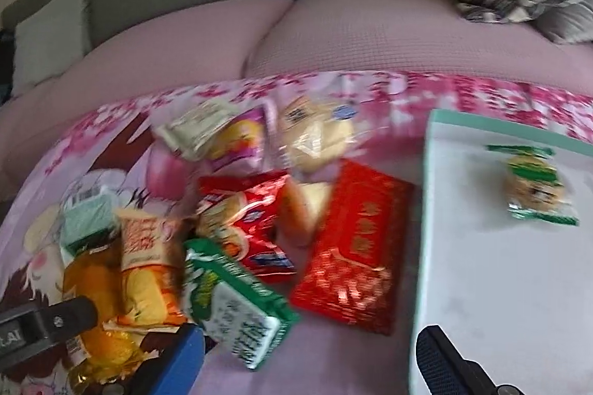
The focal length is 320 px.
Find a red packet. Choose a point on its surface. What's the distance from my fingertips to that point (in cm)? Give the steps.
Where the fingertips would meet: at (310, 328), depth ≈ 12.9 cm
Red packet: at (353, 248), depth ≈ 18.5 cm
Ahead = object depth − fingertip depth = 18.5 − 12.9 = 5.6 cm
Right of the fingertips ≈ 2.6 cm
Down from the fingertips ≈ -3.2 cm
Straight-line distance = √(ahead² + right² + down²) = √(5.6² + 2.6² + (-3.2)²) = 7.0 cm
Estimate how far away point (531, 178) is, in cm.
18.7
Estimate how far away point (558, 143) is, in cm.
20.6
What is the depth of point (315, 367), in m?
0.17
